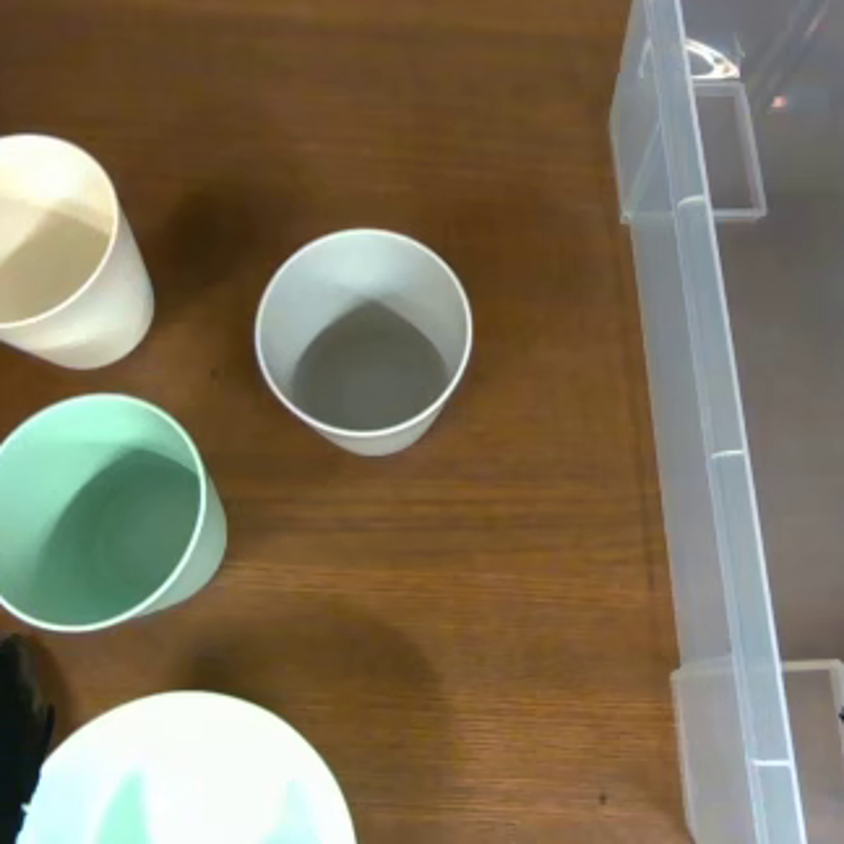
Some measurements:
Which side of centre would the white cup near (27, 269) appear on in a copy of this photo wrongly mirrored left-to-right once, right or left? right
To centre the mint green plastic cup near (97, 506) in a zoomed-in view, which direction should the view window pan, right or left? left
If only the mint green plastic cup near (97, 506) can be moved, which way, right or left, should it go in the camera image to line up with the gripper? right
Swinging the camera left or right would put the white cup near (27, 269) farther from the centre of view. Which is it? right
